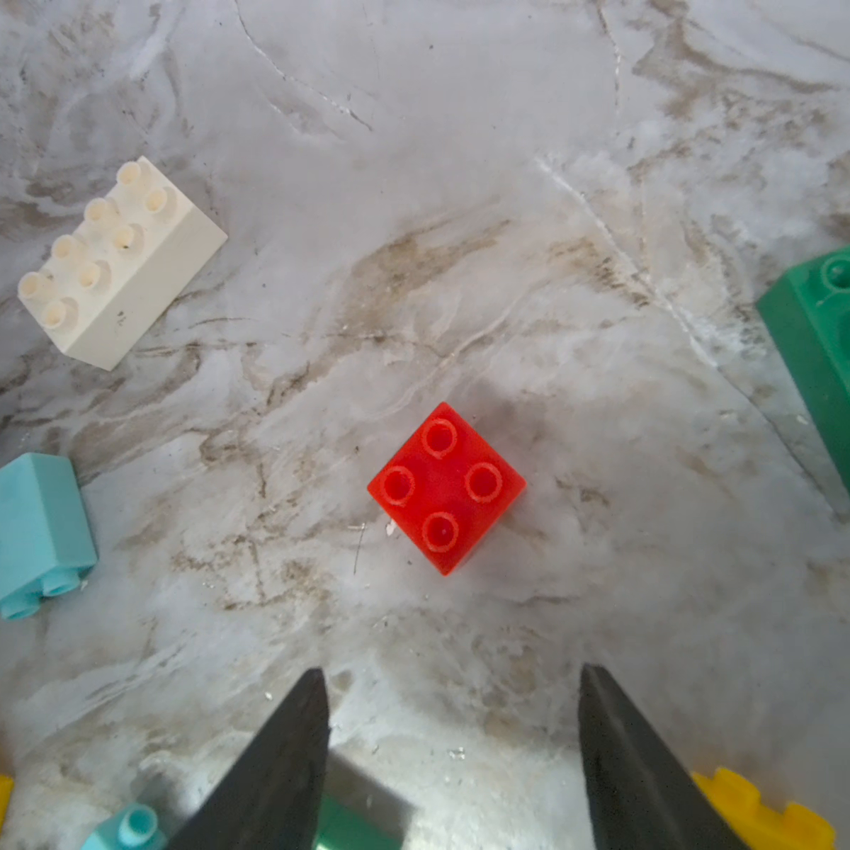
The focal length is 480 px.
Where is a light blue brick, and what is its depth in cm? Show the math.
Location: (29, 553)
Edges: (4, 466), (40, 602)
Span in pixels = sqrt((40 - 4)**2 + (602 - 466)**2) = 141 px
True span ~ 4.4 cm
Depth = focal length * true span / span in pixels = 480 * 4.4 / 141 = 15.0 cm
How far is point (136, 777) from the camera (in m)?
0.146
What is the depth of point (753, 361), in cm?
13.9
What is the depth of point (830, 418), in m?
0.126
